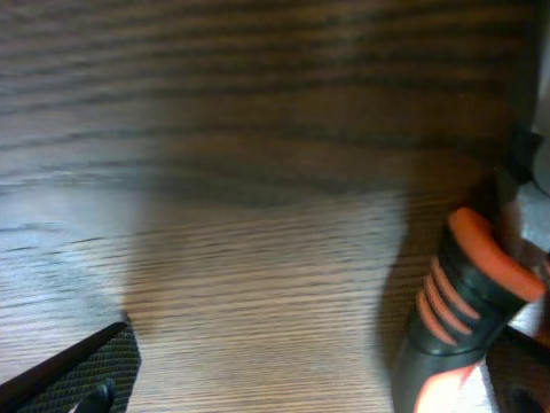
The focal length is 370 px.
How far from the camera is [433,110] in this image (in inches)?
2.45

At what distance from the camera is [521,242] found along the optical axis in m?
0.06

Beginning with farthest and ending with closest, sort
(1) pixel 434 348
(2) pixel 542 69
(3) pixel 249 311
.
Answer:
(3) pixel 249 311 → (1) pixel 434 348 → (2) pixel 542 69

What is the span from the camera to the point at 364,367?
10.6 cm

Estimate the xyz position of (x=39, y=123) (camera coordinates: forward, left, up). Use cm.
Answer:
(7.0, 4.2, 1.5)

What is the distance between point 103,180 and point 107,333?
3.6 cm

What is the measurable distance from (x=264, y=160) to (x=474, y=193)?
0.04 metres

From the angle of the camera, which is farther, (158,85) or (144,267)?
(144,267)

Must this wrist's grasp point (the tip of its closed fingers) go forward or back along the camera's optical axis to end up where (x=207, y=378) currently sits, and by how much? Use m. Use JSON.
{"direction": "forward", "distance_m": 0.019}

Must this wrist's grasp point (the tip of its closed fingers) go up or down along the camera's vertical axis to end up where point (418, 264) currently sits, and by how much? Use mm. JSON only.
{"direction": "up", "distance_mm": 21}

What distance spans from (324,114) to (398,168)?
1.8cm

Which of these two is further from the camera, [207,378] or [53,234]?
[207,378]

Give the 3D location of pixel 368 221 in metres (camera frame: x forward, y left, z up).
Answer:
(0.077, -0.020, -0.003)

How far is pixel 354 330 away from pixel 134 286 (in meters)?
0.06

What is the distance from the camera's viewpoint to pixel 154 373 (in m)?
0.11

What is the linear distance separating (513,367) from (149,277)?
8.6cm

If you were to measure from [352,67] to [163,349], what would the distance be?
8.9 cm

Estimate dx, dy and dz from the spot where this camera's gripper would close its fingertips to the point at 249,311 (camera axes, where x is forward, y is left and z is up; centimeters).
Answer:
(0.0, 1.4, 0.8)

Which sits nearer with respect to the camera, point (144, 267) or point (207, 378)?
point (144, 267)

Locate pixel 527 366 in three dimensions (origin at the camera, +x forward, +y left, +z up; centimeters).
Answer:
(7.3, -5.3, -3.3)

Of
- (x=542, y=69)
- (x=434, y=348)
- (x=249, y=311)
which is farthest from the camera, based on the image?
(x=249, y=311)

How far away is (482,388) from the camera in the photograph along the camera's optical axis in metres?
0.11

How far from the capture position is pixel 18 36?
6.2 cm

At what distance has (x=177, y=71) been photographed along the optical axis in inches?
2.47

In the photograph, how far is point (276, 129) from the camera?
67 mm

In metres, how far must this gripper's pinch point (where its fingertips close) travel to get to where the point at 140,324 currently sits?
0.04

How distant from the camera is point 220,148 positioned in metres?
0.07
